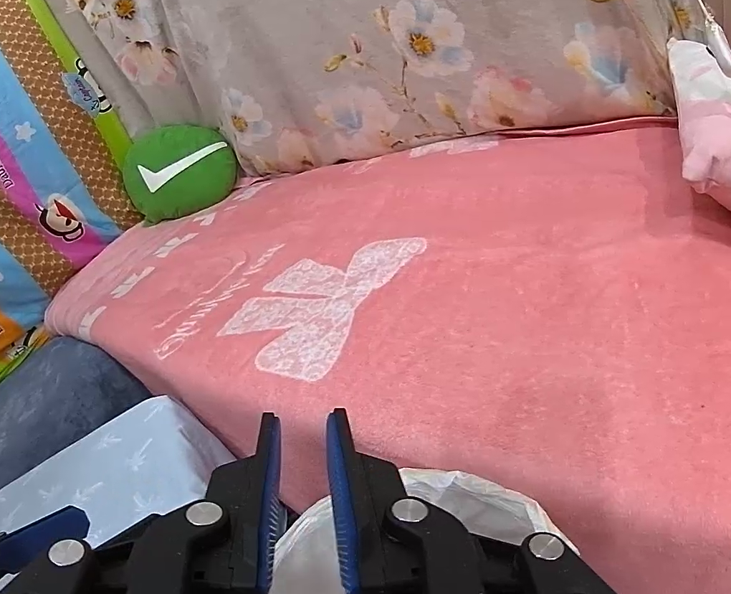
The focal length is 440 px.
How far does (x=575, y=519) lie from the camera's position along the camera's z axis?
0.867 feet

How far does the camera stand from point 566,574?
0.200 ft

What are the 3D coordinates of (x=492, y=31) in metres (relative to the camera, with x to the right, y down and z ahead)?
(0.242, -0.470, 0.670)

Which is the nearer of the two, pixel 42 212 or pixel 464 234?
pixel 464 234

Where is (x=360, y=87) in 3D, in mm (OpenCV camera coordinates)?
(2, -454, 890)

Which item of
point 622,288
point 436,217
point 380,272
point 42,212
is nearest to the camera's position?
point 622,288

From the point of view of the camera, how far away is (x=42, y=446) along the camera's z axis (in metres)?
0.666

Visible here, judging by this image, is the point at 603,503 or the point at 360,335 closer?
the point at 603,503

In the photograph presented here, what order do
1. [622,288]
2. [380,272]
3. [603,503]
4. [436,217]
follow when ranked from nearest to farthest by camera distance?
[603,503] → [622,288] → [380,272] → [436,217]

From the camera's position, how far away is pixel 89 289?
3.230ft

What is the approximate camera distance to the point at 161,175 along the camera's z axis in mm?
1171

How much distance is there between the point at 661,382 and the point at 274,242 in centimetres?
65.1

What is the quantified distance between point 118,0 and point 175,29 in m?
0.207

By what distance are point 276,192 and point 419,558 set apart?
1051 millimetres

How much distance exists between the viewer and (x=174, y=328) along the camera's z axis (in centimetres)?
63.6

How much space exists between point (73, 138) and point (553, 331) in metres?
1.283

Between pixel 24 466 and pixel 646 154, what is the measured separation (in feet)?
4.036

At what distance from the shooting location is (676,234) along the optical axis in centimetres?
41.3

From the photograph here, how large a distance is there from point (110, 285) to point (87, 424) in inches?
13.95

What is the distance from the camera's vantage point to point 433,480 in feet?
1.083

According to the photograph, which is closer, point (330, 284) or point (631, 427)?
point (631, 427)

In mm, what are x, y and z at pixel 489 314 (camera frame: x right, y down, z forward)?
(125, 17, 438)

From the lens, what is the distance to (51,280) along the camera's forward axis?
3.287ft
